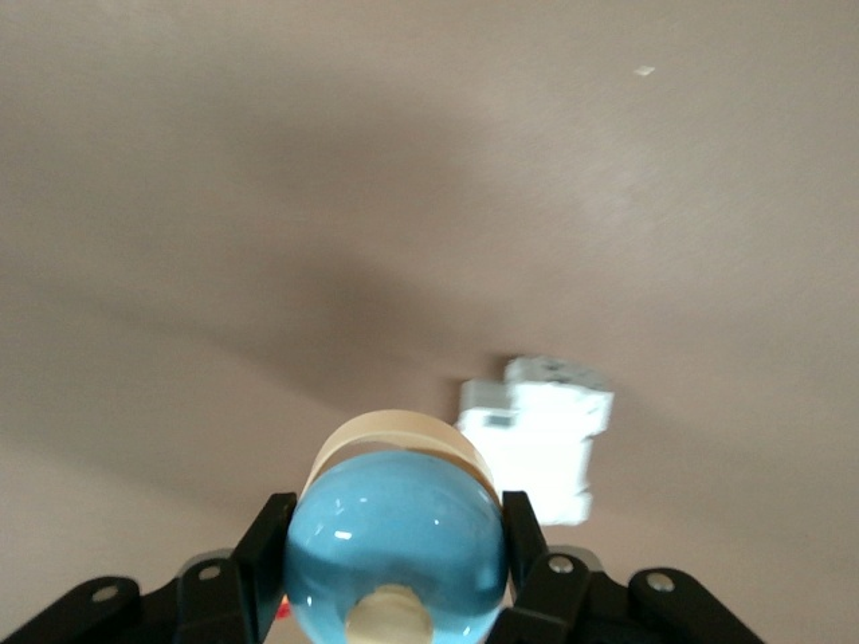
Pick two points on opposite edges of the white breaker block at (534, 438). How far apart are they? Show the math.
Physical size ≈ 6.4 cm
Edges: (458, 422), (590, 450)
Size in pixels = sqrt((590 - 458)^2 + (450 - 422)^2) = 135 px
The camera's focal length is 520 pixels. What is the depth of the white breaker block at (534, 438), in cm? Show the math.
Distance from the camera = focal length * physical size / size in pixels = 520 * 6.4 / 135 = 24.7 cm
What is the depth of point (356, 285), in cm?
26.4
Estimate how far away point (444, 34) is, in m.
0.228
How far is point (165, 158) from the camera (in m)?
0.252
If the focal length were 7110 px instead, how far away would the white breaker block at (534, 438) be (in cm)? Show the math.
Distance from the camera = focal length * physical size / size in pixels = 7110 * 6.4 / 135 = 337.1 cm
